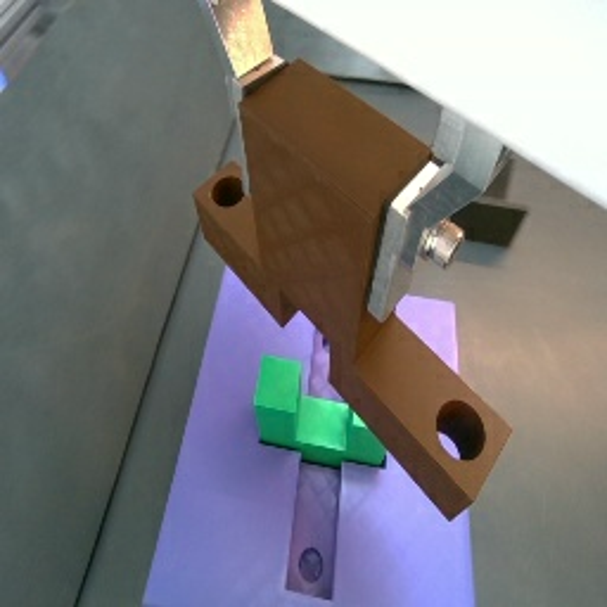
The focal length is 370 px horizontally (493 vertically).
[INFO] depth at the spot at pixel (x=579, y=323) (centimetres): 41.1
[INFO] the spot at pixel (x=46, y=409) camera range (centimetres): 30.9
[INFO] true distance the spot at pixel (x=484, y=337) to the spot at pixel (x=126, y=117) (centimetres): 44.3
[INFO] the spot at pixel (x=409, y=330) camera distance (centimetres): 18.0
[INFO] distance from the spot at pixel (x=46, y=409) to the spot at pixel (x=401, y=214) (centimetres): 32.5
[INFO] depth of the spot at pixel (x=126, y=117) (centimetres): 42.1
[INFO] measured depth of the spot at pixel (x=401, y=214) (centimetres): 11.0
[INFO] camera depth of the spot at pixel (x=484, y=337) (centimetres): 40.5
